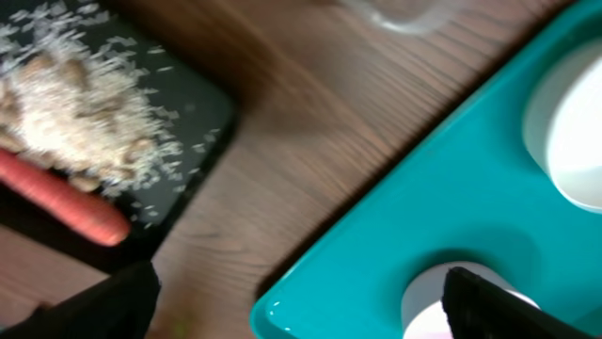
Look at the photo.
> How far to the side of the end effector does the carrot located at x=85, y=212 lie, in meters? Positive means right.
-0.171
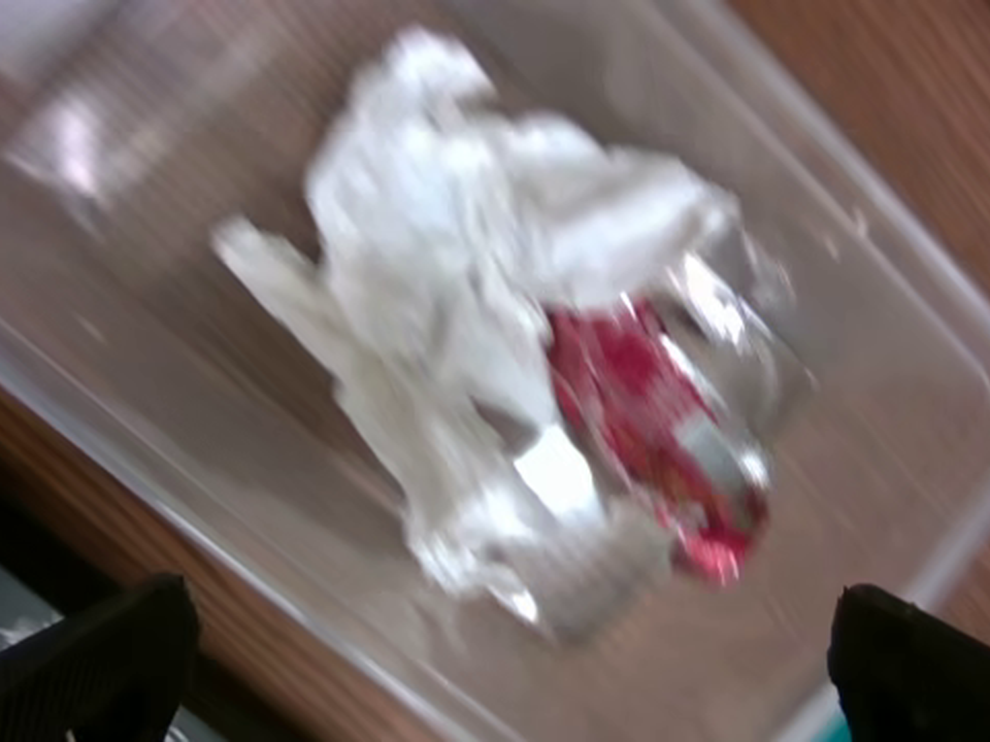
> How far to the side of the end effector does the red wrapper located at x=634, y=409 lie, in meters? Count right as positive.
0.044
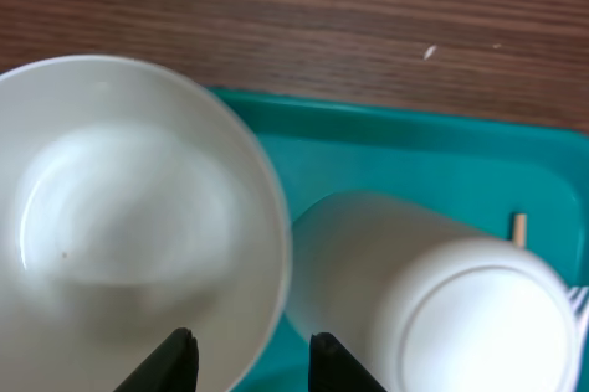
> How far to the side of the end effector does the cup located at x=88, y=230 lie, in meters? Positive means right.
-0.065
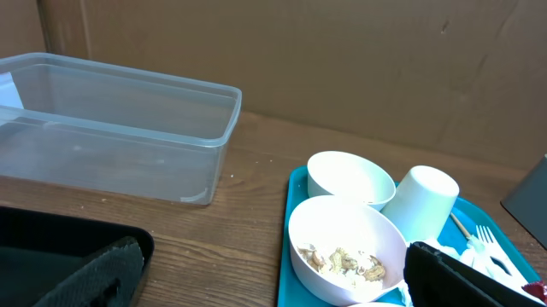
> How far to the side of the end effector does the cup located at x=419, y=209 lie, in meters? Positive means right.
0.168
